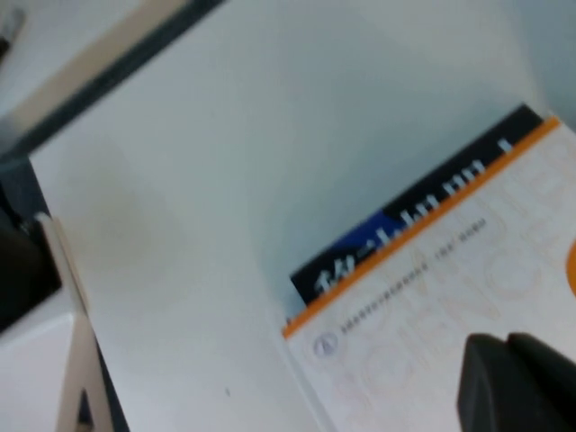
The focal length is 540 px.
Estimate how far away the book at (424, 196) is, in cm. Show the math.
Real size ≈ 17.2 cm
Edges: (298, 291), (536, 114)
Size in the image = √((536 − 298)² + (291 − 114)²) = 297 px
Distance = focal length × real size / size in the image = 540 × 17.2 / 297 = 31.3 cm
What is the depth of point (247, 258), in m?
0.423
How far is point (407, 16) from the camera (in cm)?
46.1
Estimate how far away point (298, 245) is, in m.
0.411
